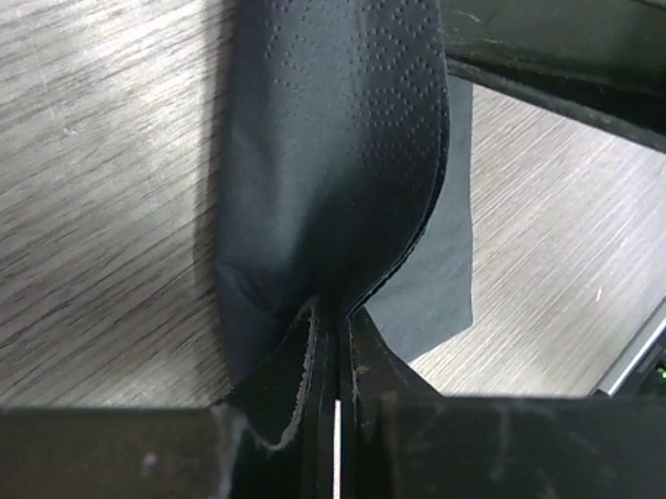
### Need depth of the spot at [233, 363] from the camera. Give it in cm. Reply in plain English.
In camera coordinates, the spot at [233, 363] has a depth of 13.9 centimetres.

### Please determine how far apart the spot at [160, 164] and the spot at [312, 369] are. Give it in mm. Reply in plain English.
Measured point to point, the spot at [160, 164] and the spot at [312, 369] are 48 millimetres apart.

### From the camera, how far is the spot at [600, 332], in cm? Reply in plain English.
The spot at [600, 332] has a depth from the camera of 35.1 centimetres.

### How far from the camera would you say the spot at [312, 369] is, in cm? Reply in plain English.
From the lens, the spot at [312, 369] is about 9.6 centimetres away.

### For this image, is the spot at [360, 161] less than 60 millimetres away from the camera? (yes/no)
No.

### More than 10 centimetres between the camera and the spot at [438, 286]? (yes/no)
Yes.

